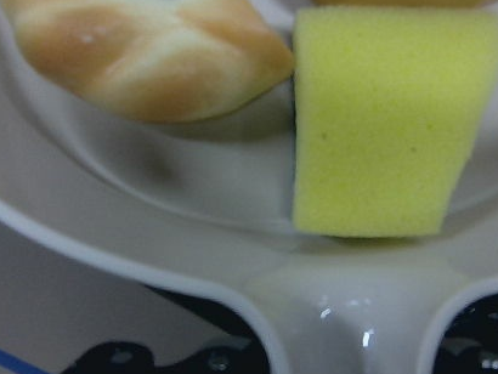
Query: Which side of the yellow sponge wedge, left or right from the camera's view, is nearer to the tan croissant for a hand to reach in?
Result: Left.
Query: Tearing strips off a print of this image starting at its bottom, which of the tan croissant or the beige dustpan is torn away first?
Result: The beige dustpan.
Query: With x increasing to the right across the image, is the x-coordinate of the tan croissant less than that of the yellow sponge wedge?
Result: Yes.
